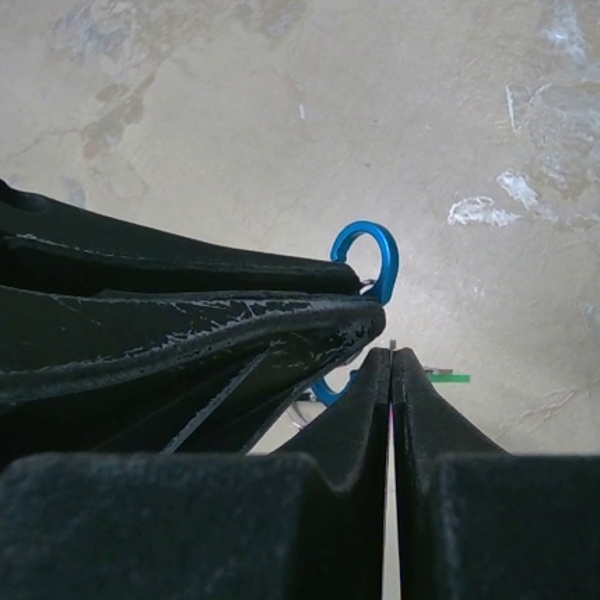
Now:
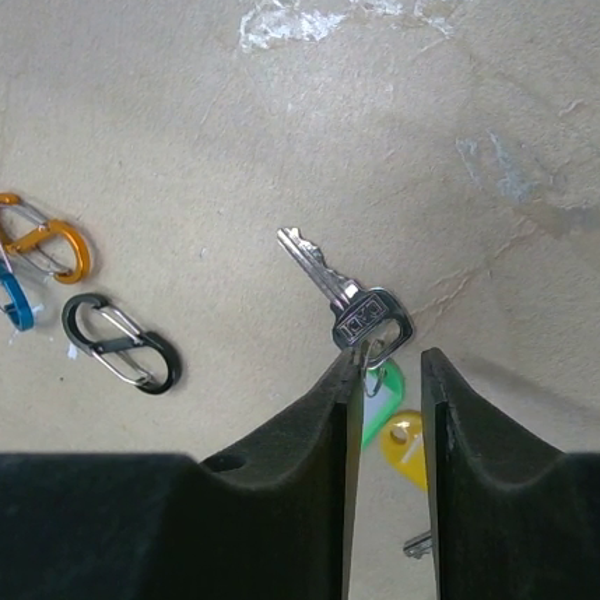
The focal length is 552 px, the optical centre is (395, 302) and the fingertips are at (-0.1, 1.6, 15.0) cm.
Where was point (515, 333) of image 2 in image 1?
out of view
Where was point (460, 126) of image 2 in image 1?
[584, 294]
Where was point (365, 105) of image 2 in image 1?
[522, 270]
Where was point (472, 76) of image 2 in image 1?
[596, 265]
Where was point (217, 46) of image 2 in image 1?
[432, 217]
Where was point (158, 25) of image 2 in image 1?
[396, 198]
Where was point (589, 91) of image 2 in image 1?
out of view
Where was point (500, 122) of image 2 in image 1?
out of view
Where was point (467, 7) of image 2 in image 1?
out of view
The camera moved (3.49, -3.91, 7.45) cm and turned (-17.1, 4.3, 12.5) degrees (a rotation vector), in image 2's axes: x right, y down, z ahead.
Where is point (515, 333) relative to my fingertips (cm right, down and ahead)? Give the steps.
In image 1: out of view, so can't triangulate
Estimated depth ~ 16.2 cm
Right of the camera = (x - centre x) * depth / focal length = (515 - 395) * 16.2 / 552 = 3.5 cm
Down from the camera = (y - centre y) * depth / focal length = (333 - 302) * 16.2 / 552 = 0.9 cm
From the fingertips = (right, down, depth) - fingertips = (3.5, 0.9, 16.2) - (-0.1, 1.6, 15.0) = (3.6, -0.7, 1.2) cm
Between the fingers? maybe
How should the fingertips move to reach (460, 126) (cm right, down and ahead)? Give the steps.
In image 1: (584, 294)
Lens distortion: small
With the camera's turn undone = (584, 294) rotated by (17.1, -4.3, -12.5) degrees = (524, 88)
Parallax in x = 524 - 460 = 64 px
Pixels from centre = 524 - 395 = 129 px
Depth = (focal length * move right - pixels from centre * move ahead) / parallax = (552 * 3.49 - 129 * 7.45) / 64 = (1926.48 - 961.05) / 64 = 965.43 / 64 = 15.1 cm
Right of the camera = (x - centre x) * depth / focal length = (460 - 395) * 15.1 / 552 = 1.8 cm
Down from the camera = (y - centre y) * depth / focal length = (126 - 302) * 15.1 / 552 = -4.8 cm
From the fingertips = (right, down, depth) - fingertips = (1.8, -4.8, 15.1) - (-0.1, 1.6, 15.0) = (1.9, -6.4, 0.1) cm
Between the fingers? no
